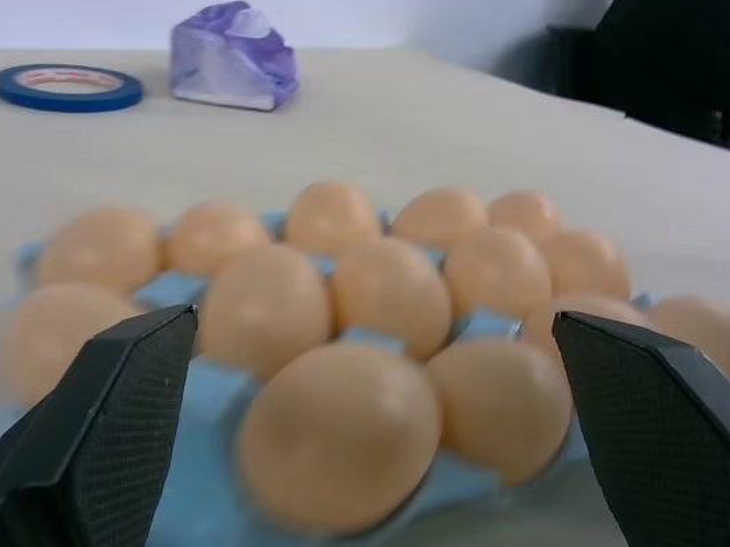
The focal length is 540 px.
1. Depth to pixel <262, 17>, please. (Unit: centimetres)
I'd say 44.2 centimetres.
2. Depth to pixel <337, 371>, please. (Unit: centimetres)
I'd say 11.8 centimetres.
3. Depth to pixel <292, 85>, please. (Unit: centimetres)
I'd say 49.1 centimetres.
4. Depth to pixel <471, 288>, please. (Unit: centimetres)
I'd say 17.9 centimetres.
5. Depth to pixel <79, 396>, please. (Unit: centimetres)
I'd say 6.3 centimetres.
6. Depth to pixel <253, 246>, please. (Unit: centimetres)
I'd say 17.5 centimetres.
